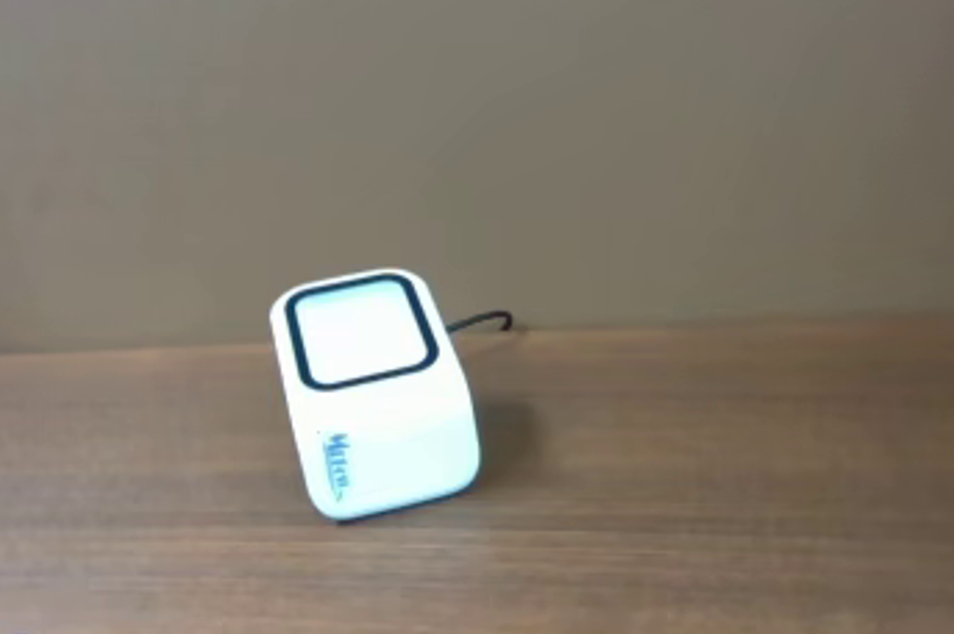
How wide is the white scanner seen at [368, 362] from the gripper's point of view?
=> Approx. 8.6 centimetres.
